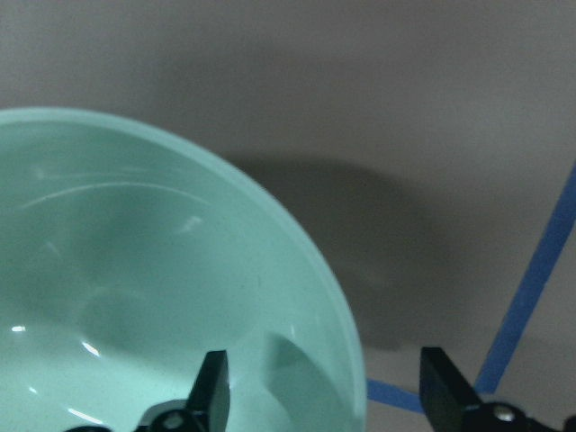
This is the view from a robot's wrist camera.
Distance of the green bowl @ <136, 298> from the lens?
Answer: 17.7cm.
what's the real distance the green bowl @ <136, 298> to the spot at <504, 29>
Answer: 17.6cm.
Which is nearest the camera out of the spot at <177, 339> and the spot at <504, 29>?
Answer: The spot at <504, 29>.
From this vantage point, how far off is the spot at <459, 335>?
Answer: 17.5cm.
Report the depth value at the spot at <471, 337>.
Answer: 17.4cm.
Along the viewing direction, how far away is the spot at <262, 233>?
Answer: 16.8cm.
Find the distance between the spot at <98, 113> and the camera.
Answer: 16.2cm.
